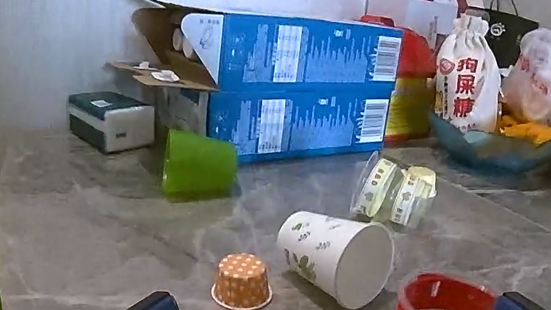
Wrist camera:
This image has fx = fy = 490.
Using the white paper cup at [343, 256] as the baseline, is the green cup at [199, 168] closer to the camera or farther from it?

Farther

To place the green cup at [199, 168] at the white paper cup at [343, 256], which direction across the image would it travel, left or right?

Right

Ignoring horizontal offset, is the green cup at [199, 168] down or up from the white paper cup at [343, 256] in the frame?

Up

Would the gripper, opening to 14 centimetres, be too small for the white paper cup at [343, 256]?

No

